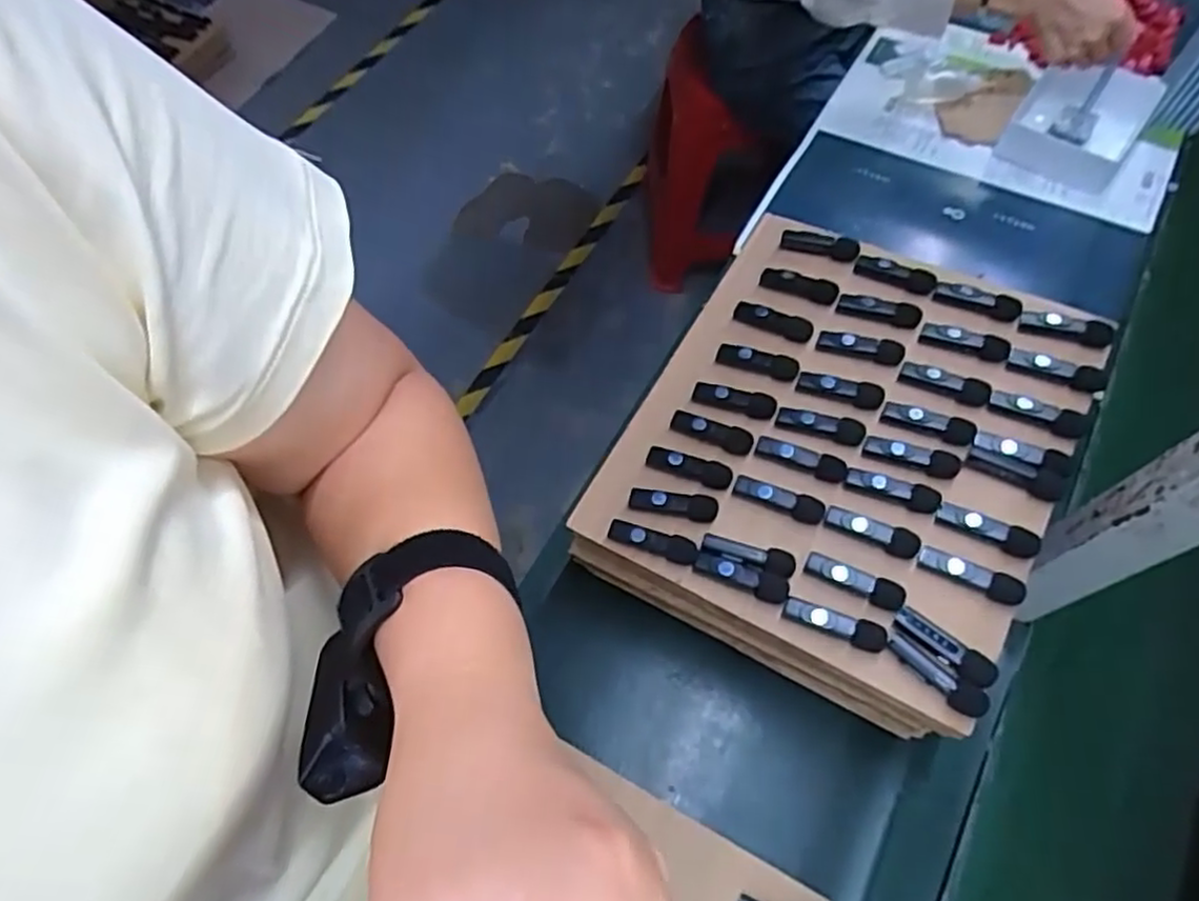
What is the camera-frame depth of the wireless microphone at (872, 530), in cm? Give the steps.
Opposite edges: (824, 518), (920, 549)
Physical span parallel to the image plane ≈ 7.0 cm
Apparent span = √((920 − 824)² + (549 − 518)²) = 101 px
Focal length ≈ 720 px
Depth = focal length × physical span ÷ apparent span = 720 × 7.0 ÷ 101 = 49.9 cm
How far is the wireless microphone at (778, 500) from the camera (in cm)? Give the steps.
Opposite edges: (734, 485), (823, 515)
Physical span parallel to the image plane ≈ 6.9 cm
Apparent span = √((823 − 734)² + (515 − 485)²) = 94 px
Depth = focal length × physical span ÷ apparent span = 720 × 6.9 ÷ 94 = 52.9 cm
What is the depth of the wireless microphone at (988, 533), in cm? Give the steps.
Opposite edges: (939, 507), (1039, 550)
Physical span parallel to the image plane ≈ 7.4 cm
Apparent span = √((1039 − 939)² + (550 − 507)²) = 109 px
Depth = focal length × physical span ÷ apparent span = 720 × 7.4 ÷ 109 = 48.9 cm
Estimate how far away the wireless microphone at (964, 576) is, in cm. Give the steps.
Opposite edges: (917, 557), (1024, 596)
Physical span parallel to the image plane ≈ 7.6 cm
Apparent span = √((1024 − 917)² + (596 − 557)²) = 114 px
Depth = focal length × physical span ÷ apparent span = 720 × 7.6 ÷ 114 = 48.0 cm
